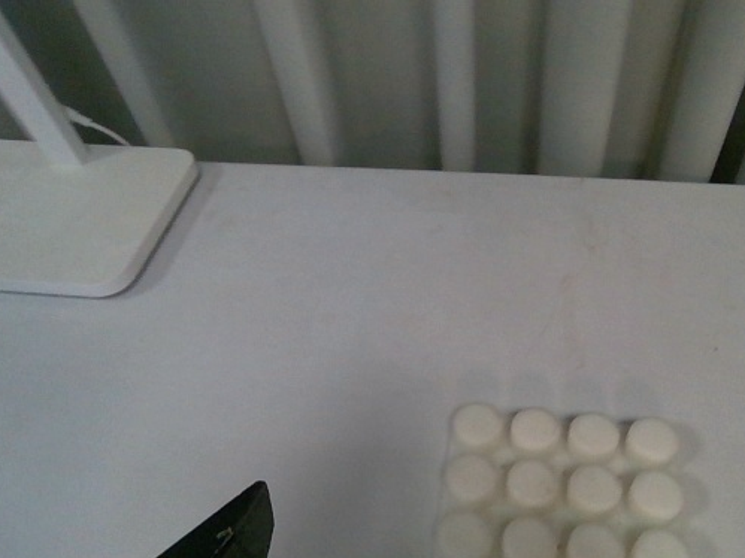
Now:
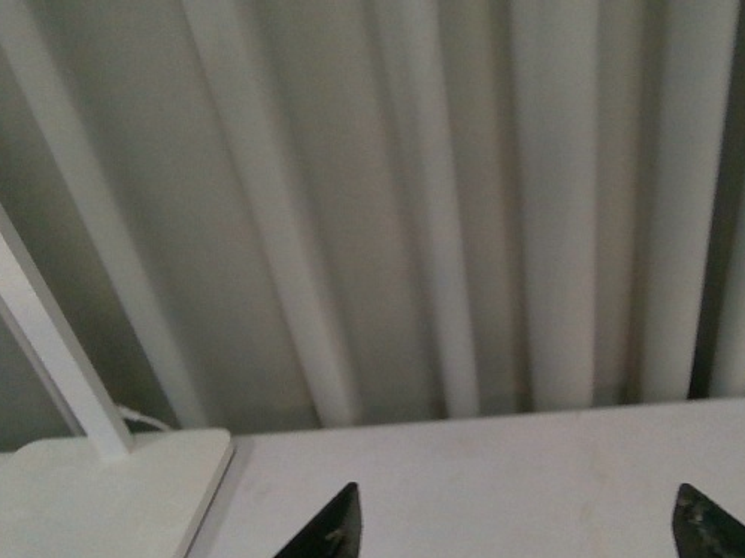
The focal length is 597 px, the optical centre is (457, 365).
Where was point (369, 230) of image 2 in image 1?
out of view
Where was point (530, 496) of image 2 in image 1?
[510, 259]
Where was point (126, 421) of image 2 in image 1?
[76, 127]
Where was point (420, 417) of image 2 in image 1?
[408, 165]
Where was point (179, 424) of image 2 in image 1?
[144, 143]
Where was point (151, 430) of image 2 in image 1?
[106, 142]
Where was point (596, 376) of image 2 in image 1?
[611, 145]
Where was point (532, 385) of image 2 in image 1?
[538, 145]
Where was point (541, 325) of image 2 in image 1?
[556, 65]
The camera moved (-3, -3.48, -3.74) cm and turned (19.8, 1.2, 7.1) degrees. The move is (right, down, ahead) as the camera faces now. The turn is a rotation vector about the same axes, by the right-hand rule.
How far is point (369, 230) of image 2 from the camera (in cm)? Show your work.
In image 1: out of view, so can't triangulate
Estimated depth ≈ 52.5 cm
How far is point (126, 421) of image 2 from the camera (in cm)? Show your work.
In image 1: (76, 127)
Lens distortion: small
Without the rotation = (76, 127) rotated by (-19.8, -1.2, -7.1) degrees = (68, 389)
Shift in x = 68 - 126 = -58 px
Pixels from centre = 68 - 457 = -389 px
Depth = (focal length * move right - pixels from centre * move ahead) / shift = (597 * (-3) - (-389) * (-3.74)) / (-58) = (-1791 - 1454.86) / (-58) = -3245.86 / (-58) = 56.0 cm
